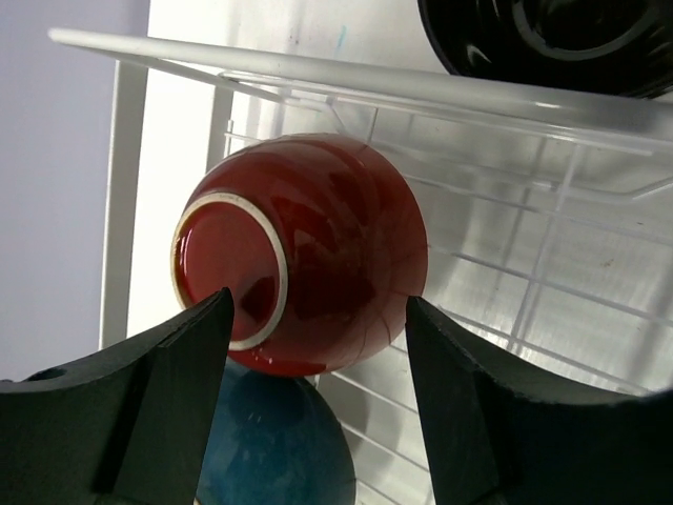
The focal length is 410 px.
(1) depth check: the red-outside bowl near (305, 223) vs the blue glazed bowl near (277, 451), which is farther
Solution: The blue glazed bowl
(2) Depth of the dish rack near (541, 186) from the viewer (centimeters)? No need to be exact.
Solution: 19 centimeters
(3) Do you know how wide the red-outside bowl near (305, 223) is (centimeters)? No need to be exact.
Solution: 11 centimeters
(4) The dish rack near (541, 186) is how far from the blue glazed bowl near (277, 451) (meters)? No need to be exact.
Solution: 0.18 meters
